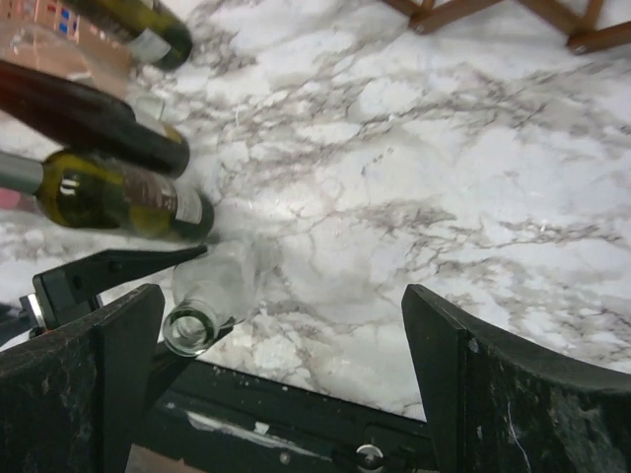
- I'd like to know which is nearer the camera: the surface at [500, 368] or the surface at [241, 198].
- the surface at [500, 368]
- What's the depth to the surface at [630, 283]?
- 386mm
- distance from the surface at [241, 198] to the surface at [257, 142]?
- 72mm
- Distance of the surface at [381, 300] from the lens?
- 455mm
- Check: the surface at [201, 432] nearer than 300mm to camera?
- no
